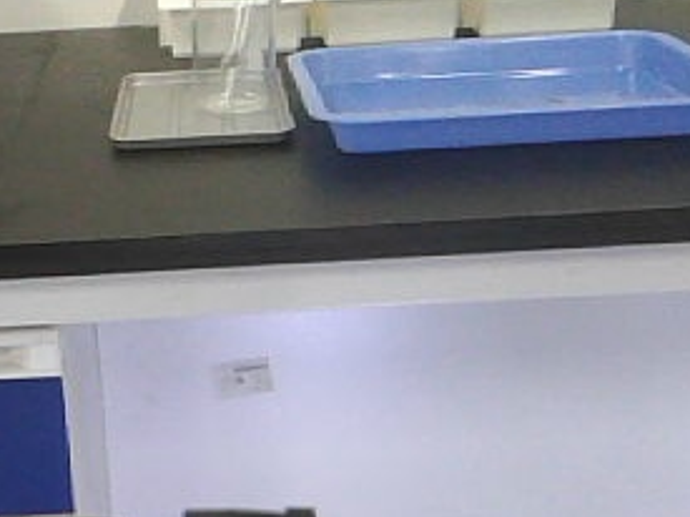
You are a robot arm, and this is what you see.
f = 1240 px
Q1. Now determine: pixel (x=201, y=3) or pixel (x=590, y=367), which is farther from the camera?
A1. Pixel (x=590, y=367) lies farther out.

Q2. Now determine: pixel (x=425, y=345) or pixel (x=222, y=84), which is farther from the camera?
A2. Pixel (x=425, y=345) lies farther out.

Q3. Could you estimate how far pixel (x=548, y=307) is from the camera (feet)?
A3. Roughly 4.1 feet.

Q4. How far does pixel (x=548, y=307) sit from pixel (x=425, y=345) (feet)?
A4. Close to 0.4 feet.

